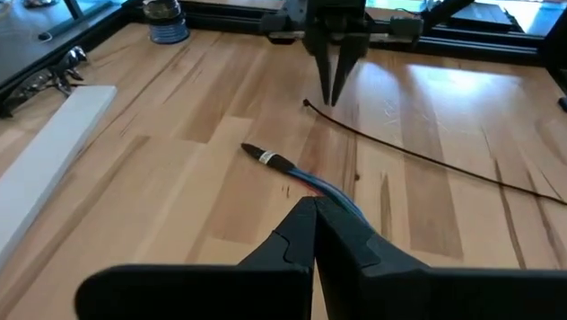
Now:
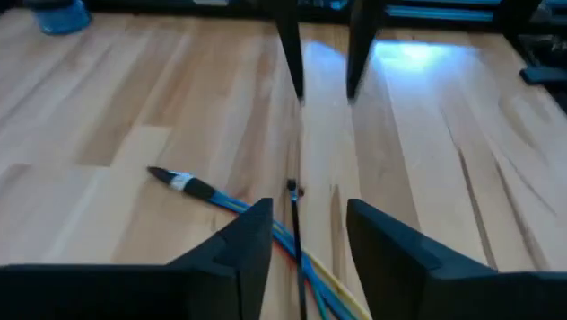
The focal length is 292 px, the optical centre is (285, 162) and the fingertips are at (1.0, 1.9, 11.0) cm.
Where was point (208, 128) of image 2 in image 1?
[283, 121]
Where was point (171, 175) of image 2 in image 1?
[260, 151]
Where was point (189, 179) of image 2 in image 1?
[273, 155]
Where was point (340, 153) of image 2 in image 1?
[390, 151]
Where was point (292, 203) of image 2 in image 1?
[349, 184]
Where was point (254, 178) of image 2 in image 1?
[320, 162]
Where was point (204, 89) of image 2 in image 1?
[278, 93]
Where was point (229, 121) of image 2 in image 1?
[299, 118]
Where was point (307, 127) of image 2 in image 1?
[363, 128]
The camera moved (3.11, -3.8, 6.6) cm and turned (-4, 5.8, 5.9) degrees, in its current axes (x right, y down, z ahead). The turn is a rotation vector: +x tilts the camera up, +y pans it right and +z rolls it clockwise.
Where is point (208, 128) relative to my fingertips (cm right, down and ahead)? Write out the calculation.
Match in image 1: (283, 121)
Lens distortion: small
With the camera's turn undone = (283, 121) rotated by (4, -5.8, -5.9) degrees = (248, 102)
Parallax in x = 248 - 208 = 40 px
Pixels from centre = 248 - 285 = -37 px
Depth = (focal length * move right - pixels from centre * move ahead) / parallax = (292 * 3.11 - (-37) * 6.6) / 40 = (908.12 - (-244.2)) / 40 = 1152.32 / 40 = 28.8 cm
Right of the camera = (x - centre x) * depth / focal length = (208 - 285) * 28.8 / 292 = -7.6 cm
Down from the camera = (y - centre y) * depth / focal length = (128 - 162) * 28.8 / 292 = -3.4 cm
Offset = (right, down, depth) - fingertips = (-7.6, -3.4, 28.8) - (1.0, 1.9, 11.0) = (-8.6, -5.3, 17.8) cm
Would the fingertips close on that exact spot? no
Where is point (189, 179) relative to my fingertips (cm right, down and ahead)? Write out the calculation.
Match in image 1: (273, 155)
Lens distortion: small
With the camera's turn undone = (273, 155) rotated by (4, -5.8, -5.9) degrees = (241, 137)
Parallax in x = 241 - 189 = 52 px
Pixels from centre = 241 - 285 = -44 px
Depth = (focal length * move right - pixels from centre * move ahead) / parallax = (292 * 3.11 - (-44) * 6.6) / 52 = (908.12 - (-290.4)) / 52 = 1198.52 / 52 = 23.0 cm
Right of the camera = (x - centre x) * depth / focal length = (189 - 285) * 23.0 / 292 = -7.6 cm
Down from the camera = (y - centre y) * depth / focal length = (179 - 162) * 23.0 / 292 = 1.3 cm
Offset = (right, down, depth) - fingertips = (-7.6, 1.3, 23.0) - (1.0, 1.9, 11.0) = (-8.6, -0.6, 12.0) cm
Would the fingertips close on that exact spot? no
